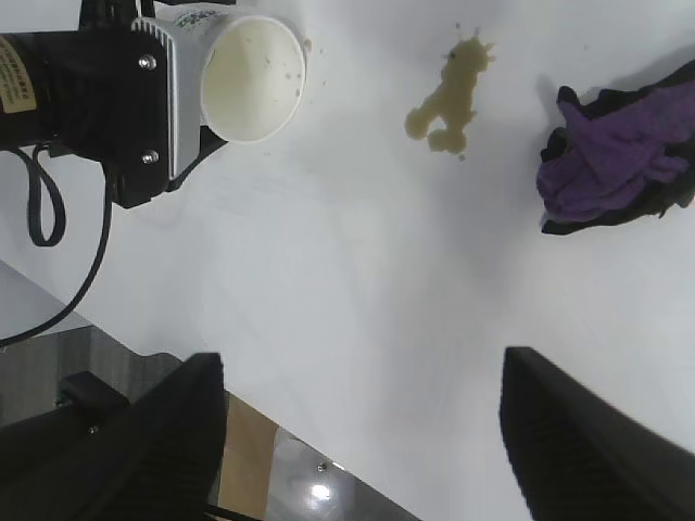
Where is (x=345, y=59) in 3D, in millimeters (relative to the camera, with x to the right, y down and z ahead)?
(-4, -130, 385)

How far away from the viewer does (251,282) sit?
0.458 meters

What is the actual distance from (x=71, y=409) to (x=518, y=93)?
54.9 cm

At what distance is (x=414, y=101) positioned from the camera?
0.357 meters

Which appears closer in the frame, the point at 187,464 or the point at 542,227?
the point at 187,464

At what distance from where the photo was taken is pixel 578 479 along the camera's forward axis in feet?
0.281

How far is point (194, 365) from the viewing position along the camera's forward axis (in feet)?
0.361

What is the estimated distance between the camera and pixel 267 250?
0.444m

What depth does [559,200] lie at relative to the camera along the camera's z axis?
265mm

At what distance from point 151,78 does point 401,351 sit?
0.772 feet

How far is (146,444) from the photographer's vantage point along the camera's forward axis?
0.271 ft

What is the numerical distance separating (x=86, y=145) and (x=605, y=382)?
28.6 centimetres

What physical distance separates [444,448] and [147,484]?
31.4 cm

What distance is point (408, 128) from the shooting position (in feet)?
1.185

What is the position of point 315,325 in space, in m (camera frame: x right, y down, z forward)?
(-0.027, 0.059, 0.421)

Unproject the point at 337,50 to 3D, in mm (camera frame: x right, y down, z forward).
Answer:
(-10, -137, 389)

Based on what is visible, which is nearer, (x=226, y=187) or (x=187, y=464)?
(x=187, y=464)

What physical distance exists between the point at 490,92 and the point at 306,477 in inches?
13.26

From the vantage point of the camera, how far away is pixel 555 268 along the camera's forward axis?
0.316m

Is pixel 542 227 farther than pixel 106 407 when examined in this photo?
No

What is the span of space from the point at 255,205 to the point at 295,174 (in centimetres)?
5.0

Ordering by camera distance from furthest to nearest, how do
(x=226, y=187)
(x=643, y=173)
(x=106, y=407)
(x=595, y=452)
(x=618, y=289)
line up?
1. (x=106, y=407)
2. (x=226, y=187)
3. (x=618, y=289)
4. (x=643, y=173)
5. (x=595, y=452)

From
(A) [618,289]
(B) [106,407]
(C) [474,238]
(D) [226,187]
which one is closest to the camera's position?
(A) [618,289]
